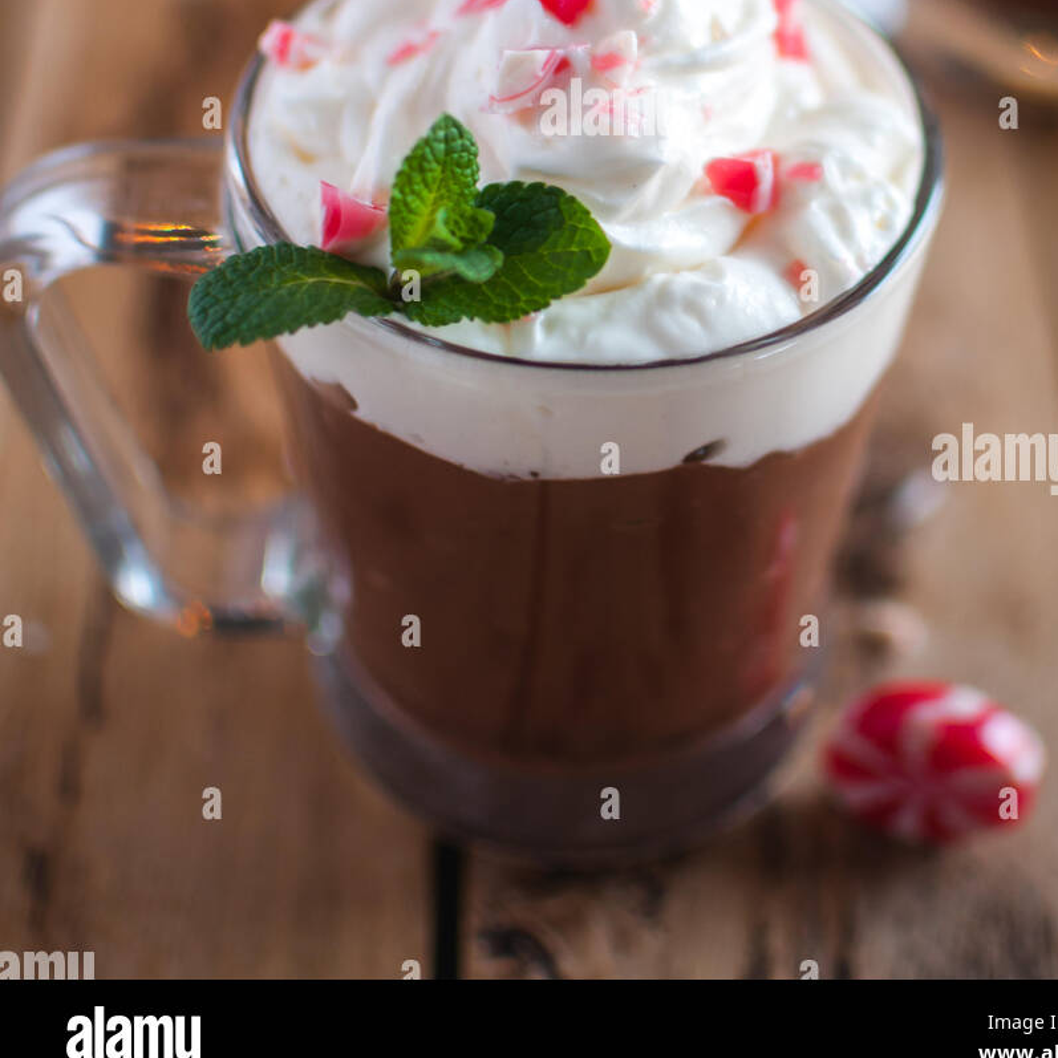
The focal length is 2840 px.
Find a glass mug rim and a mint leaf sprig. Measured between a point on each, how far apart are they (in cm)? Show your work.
Glass mug rim: pixel (736, 348), depth ≈ 32.3 cm
Mint leaf sprig: pixel (426, 255), depth ≈ 32.2 cm
Difference in the image plane ≈ 3.7 cm
Depth difference = 32.3 − 32.2 = 0.1 cm
Straight-line distance = √(difference in the image plane² + depth difference²) = √(3.7² + 0.1²) = 3.7 cm
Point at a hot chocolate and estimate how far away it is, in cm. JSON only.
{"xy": [619, 406], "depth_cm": 32.3}
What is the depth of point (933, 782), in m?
0.38
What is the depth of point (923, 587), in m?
0.41
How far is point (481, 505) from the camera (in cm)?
34.0
